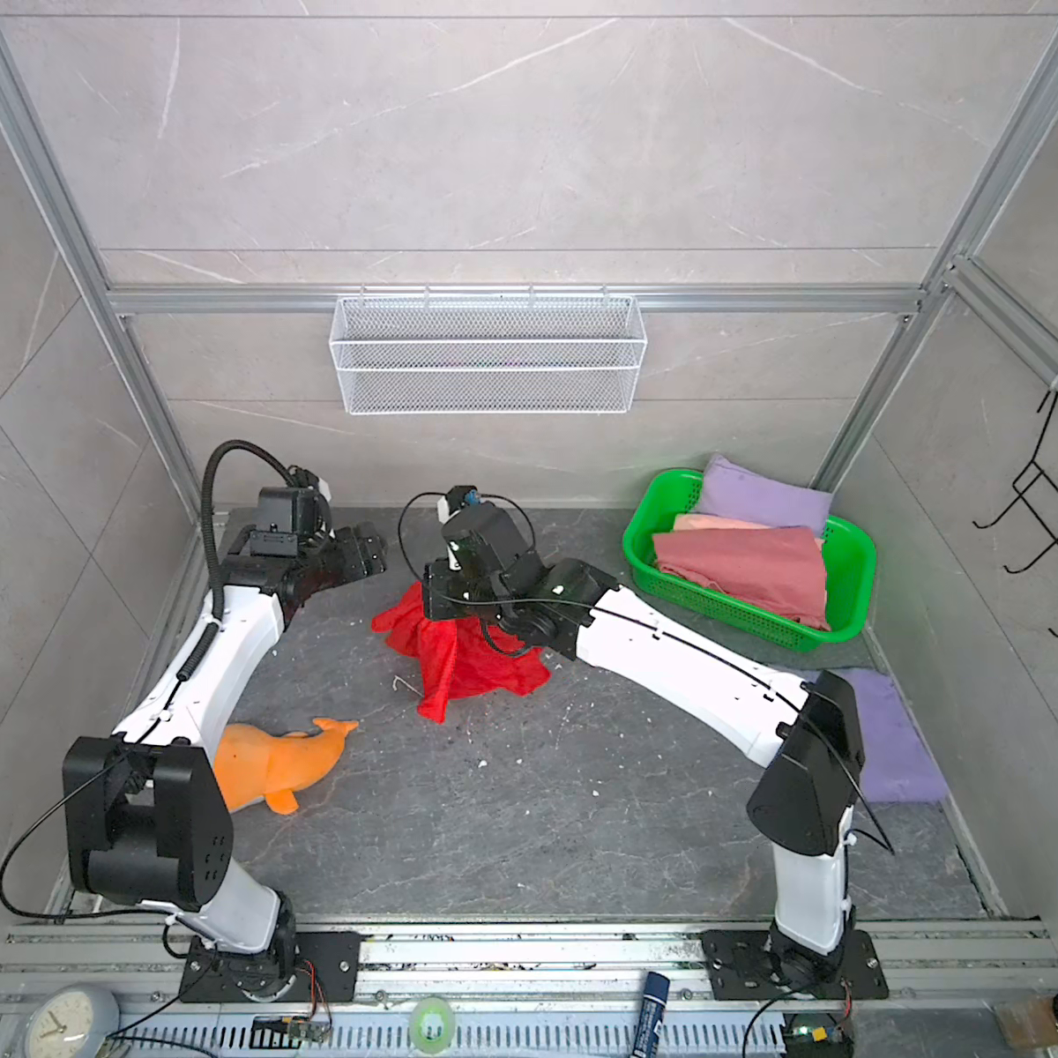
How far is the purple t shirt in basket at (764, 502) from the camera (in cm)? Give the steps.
True span ≈ 22.4 cm
Edges: (701, 479), (828, 525)
Span in the image = sqrt((828 - 701)^2 + (525 - 479)^2) = 135 px
Focal length ≈ 640 px
Distance from the camera = focal length * true span / span in the image = 640 * 22.4 / 135 = 106.2 cm
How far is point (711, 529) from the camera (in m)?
1.080
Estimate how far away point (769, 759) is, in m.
0.494
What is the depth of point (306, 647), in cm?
103.9
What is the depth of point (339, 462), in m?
1.168
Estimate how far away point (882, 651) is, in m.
1.088
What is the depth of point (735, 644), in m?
1.039
